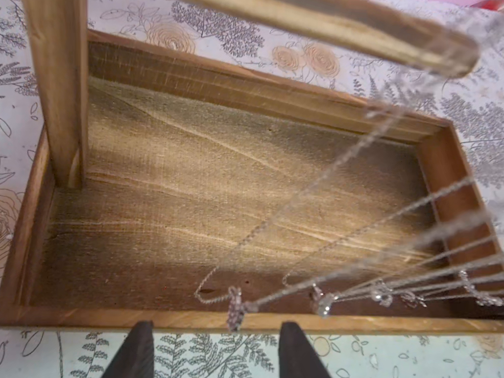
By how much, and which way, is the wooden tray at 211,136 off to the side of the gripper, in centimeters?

left: 0.9

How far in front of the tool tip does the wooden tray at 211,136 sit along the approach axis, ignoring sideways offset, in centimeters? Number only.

14.9

